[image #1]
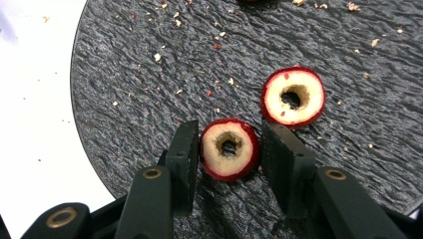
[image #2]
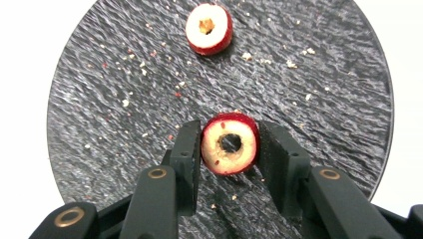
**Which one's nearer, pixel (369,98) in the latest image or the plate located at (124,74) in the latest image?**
Of the plate located at (124,74) in the latest image and pixel (369,98) in the latest image, the one nearer the lens is pixel (369,98) in the latest image.

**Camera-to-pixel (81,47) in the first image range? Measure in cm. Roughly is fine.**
The scene depth at pixel (81,47) in the first image is 14 cm.

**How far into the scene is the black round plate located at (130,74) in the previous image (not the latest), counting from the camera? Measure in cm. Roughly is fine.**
The scene depth at the black round plate located at (130,74) in the previous image (not the latest) is 14 cm.

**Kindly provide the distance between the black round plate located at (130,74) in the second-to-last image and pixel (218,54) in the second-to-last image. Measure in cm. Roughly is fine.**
The estimated distance from pixel (218,54) in the second-to-last image to the black round plate located at (130,74) in the second-to-last image is 6 cm.

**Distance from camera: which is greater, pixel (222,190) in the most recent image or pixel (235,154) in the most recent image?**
Comparing pixel (235,154) in the most recent image and pixel (222,190) in the most recent image, the more distant object is pixel (222,190) in the most recent image.

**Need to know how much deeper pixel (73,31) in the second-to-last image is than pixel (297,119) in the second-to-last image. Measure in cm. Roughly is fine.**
How much farther pixel (73,31) in the second-to-last image is than pixel (297,119) in the second-to-last image from the camera: 7 cm.

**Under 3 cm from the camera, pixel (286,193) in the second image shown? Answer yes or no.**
No

